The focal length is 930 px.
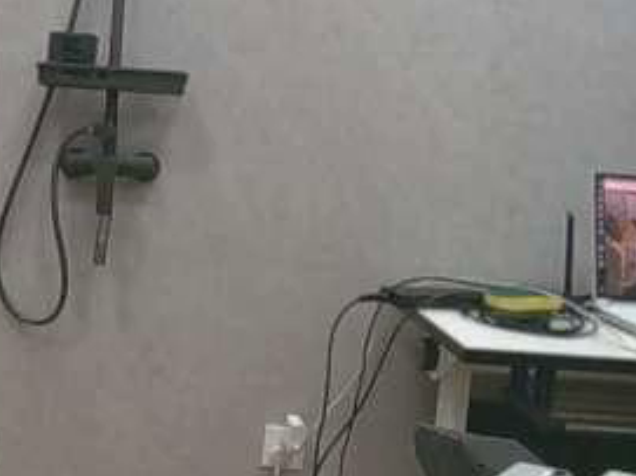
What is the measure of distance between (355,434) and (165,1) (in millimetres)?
939

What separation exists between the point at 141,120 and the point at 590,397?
928mm

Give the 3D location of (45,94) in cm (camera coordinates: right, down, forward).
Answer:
(-52.4, -27.8, 172.9)

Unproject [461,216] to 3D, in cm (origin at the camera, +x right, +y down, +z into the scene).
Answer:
(27.5, -4.2, 190.3)

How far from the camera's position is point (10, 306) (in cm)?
177.1

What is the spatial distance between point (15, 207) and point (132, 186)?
23.5cm

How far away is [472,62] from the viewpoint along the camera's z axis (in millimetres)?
1868

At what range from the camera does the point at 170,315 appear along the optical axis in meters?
1.830

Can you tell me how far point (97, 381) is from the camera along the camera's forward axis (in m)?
1.823

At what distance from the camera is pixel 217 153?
180.7 centimetres

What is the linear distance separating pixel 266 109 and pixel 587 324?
696 mm

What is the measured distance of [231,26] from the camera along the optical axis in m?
1.782

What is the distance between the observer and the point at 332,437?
189.6 cm

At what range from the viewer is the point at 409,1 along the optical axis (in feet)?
6.012

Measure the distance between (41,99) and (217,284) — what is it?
50.3cm

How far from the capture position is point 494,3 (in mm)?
1860

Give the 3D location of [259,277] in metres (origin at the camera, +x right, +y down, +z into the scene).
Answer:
(-0.120, 0.079, 1.851)

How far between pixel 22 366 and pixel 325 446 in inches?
24.86
